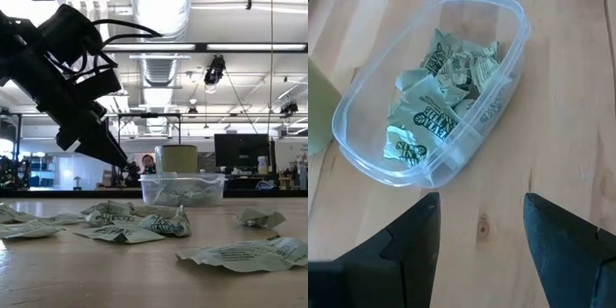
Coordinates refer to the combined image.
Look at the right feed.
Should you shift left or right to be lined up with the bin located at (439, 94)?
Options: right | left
left
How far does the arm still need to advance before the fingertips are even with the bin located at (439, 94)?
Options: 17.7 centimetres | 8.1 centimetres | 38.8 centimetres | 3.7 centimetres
8.1 centimetres
